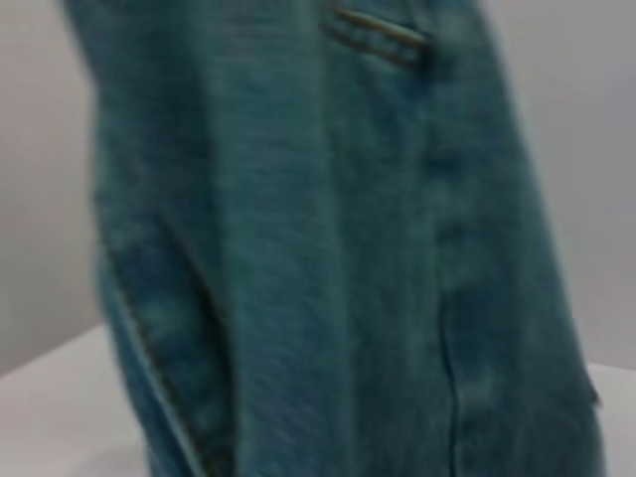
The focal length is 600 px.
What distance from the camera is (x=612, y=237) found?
344 millimetres

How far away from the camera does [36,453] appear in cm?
48.1

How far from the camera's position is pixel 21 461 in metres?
0.476
